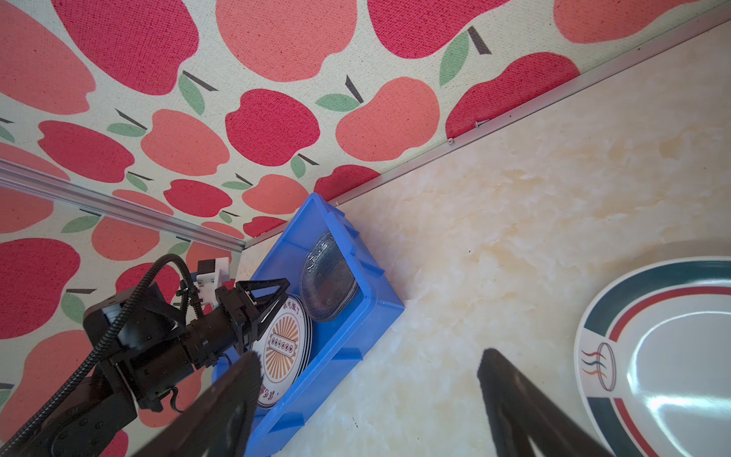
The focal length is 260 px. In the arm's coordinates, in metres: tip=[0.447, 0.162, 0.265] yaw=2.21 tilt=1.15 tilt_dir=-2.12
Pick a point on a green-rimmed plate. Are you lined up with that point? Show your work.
Green-rimmed plate: pixel (653, 337)
Where the gripper would land if lowered vertically: (525, 372)
Offset right in the image: about 0.103 m
Offset up in the image: about 0.021 m
Image right, in the arm's axes = (cos(yaw), sin(yaw)) = (cos(2.21), sin(2.21)) = (-0.597, 0.803)
Image up, in the arm's axes = (-sin(yaw), cos(yaw)) = (-0.803, -0.597)
Move = offset right * image right + offset up * image up = 0.103 * (-0.597, 0.803) + 0.021 * (-0.803, -0.597) = (-0.078, 0.070) m
New position = tip + move = (0.447, 0.162) + (-0.078, 0.070) = (0.369, 0.232) m
Length of the move = sqrt((-0.078)^2 + 0.070^2) = 0.105 m
Lined up (within 0.02 m)? 0.105 >= 0.02, so no
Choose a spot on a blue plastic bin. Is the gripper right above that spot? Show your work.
Blue plastic bin: pixel (346, 337)
Where the gripper would land if lowered vertically: (525, 372)
Offset right in the image: about -0.164 m
Offset up in the image: about 0.037 m
Image right, in the arm's axes = (cos(yaw), sin(yaw)) = (cos(2.21), sin(2.21)) = (-0.597, 0.803)
Image up, in the arm's axes = (-sin(yaw), cos(yaw)) = (-0.803, -0.597)
Move = offset right * image right + offset up * image up = -0.164 * (-0.597, 0.803) + 0.037 * (-0.803, -0.597) = (0.068, -0.154) m
New position = tip + move = (0.447, 0.162) + (0.068, -0.154) = (0.515, 0.008) m
Length of the move = sqrt(0.068^2 + (-0.154)^2) = 0.168 m
Lined up (within 0.02 m)? 0.168 >= 0.02, so no
